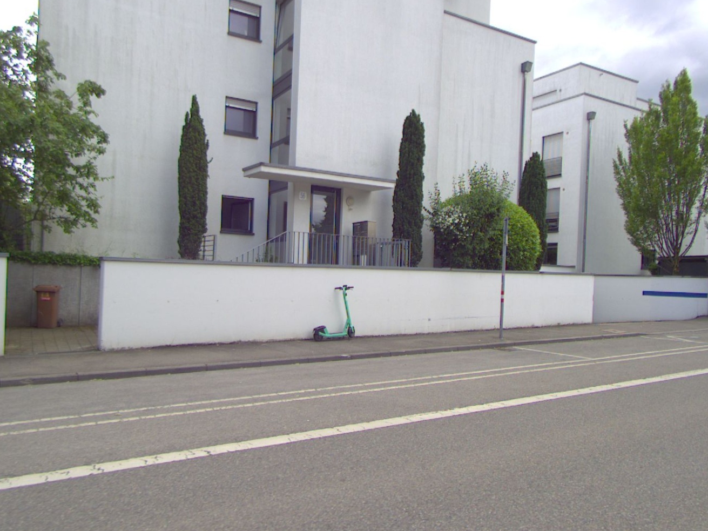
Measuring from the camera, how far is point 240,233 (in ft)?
52.7

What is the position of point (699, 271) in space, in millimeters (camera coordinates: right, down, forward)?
(15630, 303, 26074)

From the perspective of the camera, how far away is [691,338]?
15.6m

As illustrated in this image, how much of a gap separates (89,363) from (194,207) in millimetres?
6694

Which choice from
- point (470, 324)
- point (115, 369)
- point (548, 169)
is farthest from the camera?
point (548, 169)

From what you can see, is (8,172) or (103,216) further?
(103,216)

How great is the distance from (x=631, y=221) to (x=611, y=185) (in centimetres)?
516

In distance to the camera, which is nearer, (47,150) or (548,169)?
(47,150)

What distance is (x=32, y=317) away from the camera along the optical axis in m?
11.2

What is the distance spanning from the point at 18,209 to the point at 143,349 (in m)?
6.24

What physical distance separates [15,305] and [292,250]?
7.04 m

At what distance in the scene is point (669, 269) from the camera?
25924 millimetres

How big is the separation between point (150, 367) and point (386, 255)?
32.0 feet

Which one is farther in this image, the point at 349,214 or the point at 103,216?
the point at 349,214

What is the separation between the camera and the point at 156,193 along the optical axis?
1465 centimetres

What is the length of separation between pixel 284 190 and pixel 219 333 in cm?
578

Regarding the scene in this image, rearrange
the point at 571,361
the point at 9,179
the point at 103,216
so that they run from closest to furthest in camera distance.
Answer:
the point at 571,361 → the point at 9,179 → the point at 103,216

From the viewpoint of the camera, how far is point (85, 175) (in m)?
13.6

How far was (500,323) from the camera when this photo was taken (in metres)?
16.0

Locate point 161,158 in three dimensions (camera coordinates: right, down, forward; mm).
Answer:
(-5466, -2940, 14682)

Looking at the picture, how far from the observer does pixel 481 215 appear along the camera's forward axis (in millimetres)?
15919

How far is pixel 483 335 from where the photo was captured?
1362cm

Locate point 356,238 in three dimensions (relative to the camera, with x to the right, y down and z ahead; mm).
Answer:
(40, -632, 13058)
